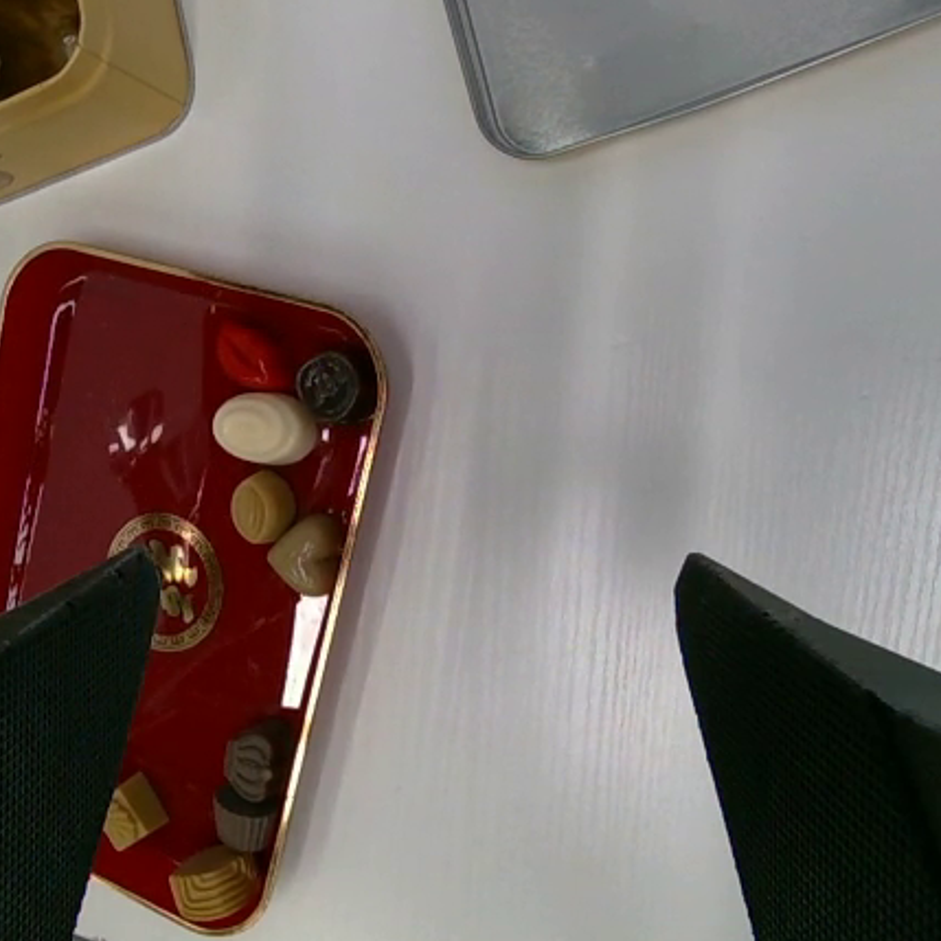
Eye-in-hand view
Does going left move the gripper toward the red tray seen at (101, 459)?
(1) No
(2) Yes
2
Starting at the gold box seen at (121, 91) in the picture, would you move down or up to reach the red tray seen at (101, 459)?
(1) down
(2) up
1
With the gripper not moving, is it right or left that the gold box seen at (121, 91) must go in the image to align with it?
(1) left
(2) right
2
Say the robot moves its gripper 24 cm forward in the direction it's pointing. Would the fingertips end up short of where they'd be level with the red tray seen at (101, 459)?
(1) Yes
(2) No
2
